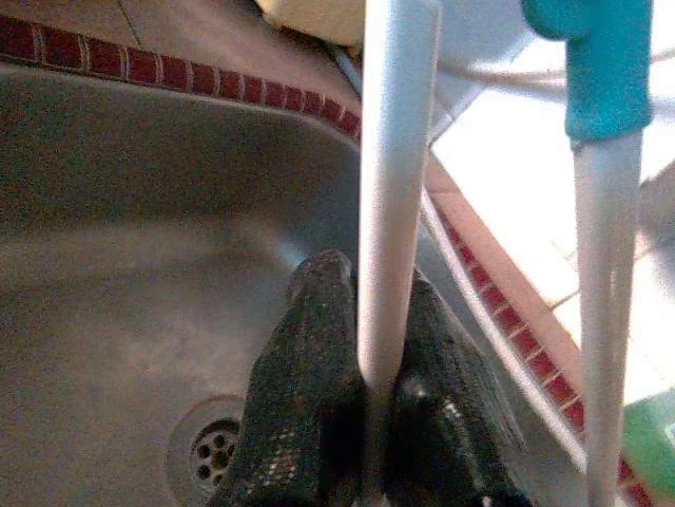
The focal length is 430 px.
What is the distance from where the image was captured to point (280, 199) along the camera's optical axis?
0.37m

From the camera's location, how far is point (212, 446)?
29.1cm

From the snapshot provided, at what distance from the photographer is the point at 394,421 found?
63 millimetres

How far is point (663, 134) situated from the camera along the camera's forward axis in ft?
0.96

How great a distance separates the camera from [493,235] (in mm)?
371

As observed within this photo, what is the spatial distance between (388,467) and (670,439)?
288 millimetres

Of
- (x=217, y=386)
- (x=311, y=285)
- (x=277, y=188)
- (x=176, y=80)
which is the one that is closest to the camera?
(x=311, y=285)

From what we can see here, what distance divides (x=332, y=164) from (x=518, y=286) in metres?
0.18

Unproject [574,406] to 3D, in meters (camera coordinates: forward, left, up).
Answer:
(0.271, -0.153, -0.101)

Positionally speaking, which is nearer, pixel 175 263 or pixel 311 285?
pixel 311 285

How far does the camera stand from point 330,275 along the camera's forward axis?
0.07 meters

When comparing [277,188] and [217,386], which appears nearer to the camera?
[217,386]

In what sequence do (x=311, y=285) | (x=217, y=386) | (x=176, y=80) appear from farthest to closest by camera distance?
1. (x=217, y=386)
2. (x=176, y=80)
3. (x=311, y=285)

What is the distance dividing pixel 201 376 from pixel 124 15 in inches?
9.53

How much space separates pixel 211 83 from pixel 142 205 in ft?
0.34

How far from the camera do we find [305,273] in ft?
0.26

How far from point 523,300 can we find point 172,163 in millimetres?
279

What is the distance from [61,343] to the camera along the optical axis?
0.908ft

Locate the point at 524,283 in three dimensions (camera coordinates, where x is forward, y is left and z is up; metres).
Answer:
(0.347, -0.154, -0.029)

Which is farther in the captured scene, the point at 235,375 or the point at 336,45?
the point at 336,45

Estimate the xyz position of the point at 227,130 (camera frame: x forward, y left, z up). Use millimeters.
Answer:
(298, 77, 83)

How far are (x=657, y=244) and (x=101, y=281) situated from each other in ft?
1.31

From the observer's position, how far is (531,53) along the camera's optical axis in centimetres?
34.2
